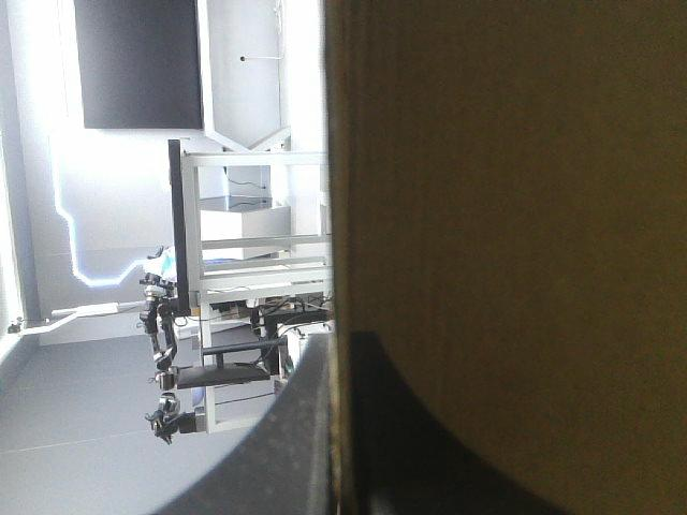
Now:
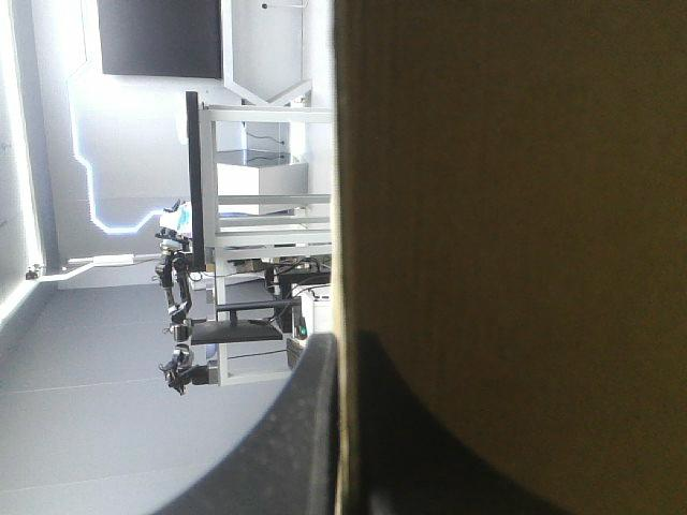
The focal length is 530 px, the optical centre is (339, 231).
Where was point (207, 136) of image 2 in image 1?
[190, 181]
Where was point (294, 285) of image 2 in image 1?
[280, 325]
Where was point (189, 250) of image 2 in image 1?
[173, 295]
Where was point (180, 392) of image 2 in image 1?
[168, 441]
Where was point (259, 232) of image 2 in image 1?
[243, 273]
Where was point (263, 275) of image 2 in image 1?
[248, 320]
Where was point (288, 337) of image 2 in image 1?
[275, 379]
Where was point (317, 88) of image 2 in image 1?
[295, 135]
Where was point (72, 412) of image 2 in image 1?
[55, 470]
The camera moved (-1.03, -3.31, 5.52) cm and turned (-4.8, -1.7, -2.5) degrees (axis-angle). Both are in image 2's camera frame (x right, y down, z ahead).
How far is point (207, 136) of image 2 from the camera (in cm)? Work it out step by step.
Same point in image 1: (190, 181)
Lens distortion: small
With the camera's turn undone = (190, 181) rotated by (4.8, 1.7, 2.5) degrees = (208, 130)
Disparity in y = 130 - 136 = -6 px, too small to triangulate
Depth by eye ~ 221.9 cm
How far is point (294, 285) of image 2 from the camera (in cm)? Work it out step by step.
Same point in image 1: (280, 325)
Lens distortion: small
With the camera's turn undone = (280, 325) rotated by (4.8, 1.7, 2.5) degrees = (293, 277)
Disparity in y = 277 - 285 = -8 px, too small to triangulate
Depth by eye ~ 277.1 cm
